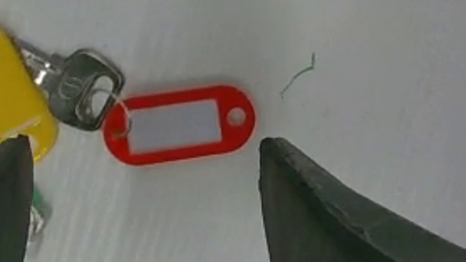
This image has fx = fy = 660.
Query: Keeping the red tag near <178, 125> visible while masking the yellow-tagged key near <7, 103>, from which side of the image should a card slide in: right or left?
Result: left
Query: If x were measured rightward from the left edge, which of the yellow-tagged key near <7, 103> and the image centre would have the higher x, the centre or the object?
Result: the centre
